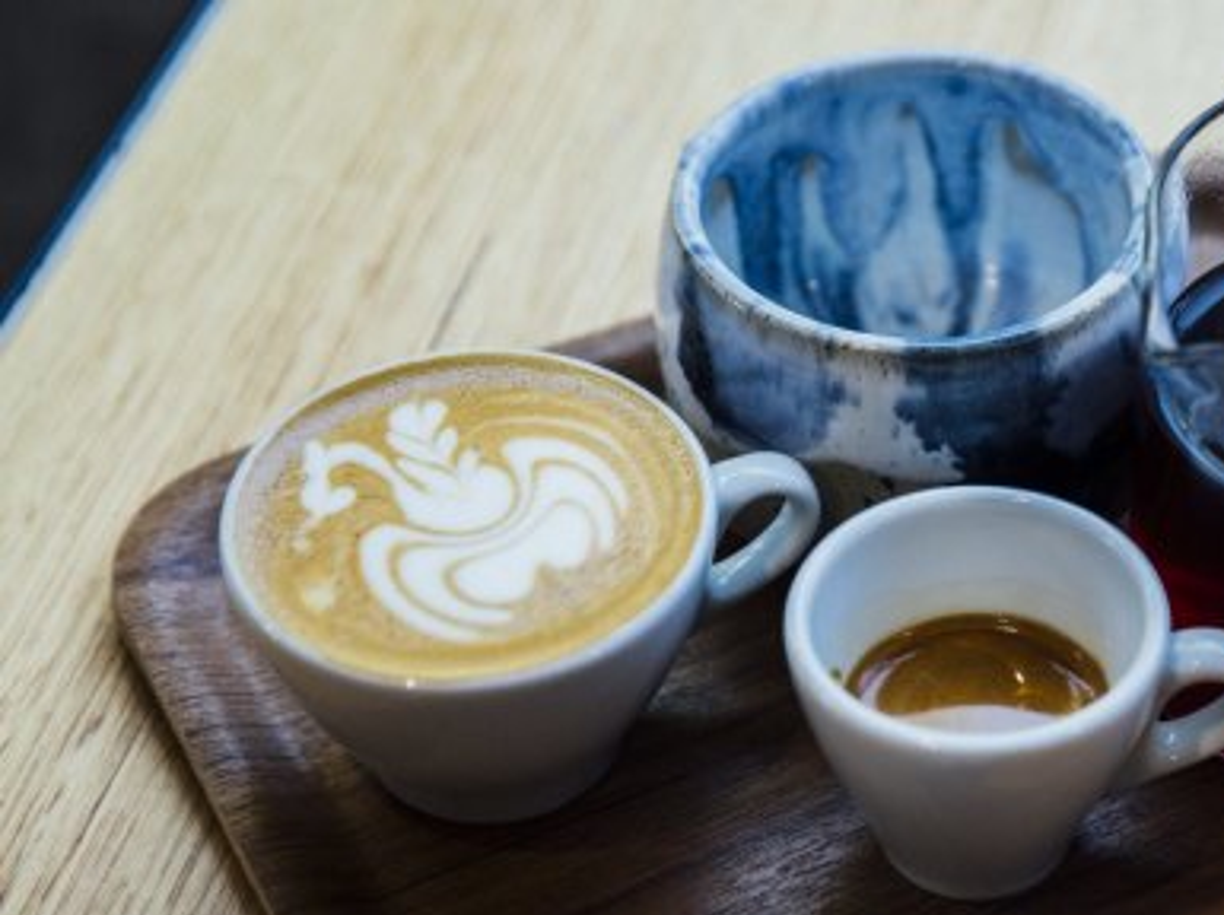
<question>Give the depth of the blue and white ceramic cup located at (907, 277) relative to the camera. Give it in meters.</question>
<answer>0.724 m.</answer>
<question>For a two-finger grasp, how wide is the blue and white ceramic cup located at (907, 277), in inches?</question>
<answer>3.6 in.</answer>
